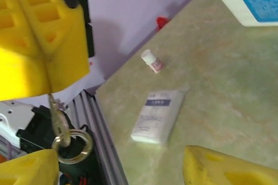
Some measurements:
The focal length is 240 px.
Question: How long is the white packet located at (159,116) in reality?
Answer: 9.8 centimeters

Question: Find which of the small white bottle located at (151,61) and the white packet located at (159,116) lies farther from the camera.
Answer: the small white bottle

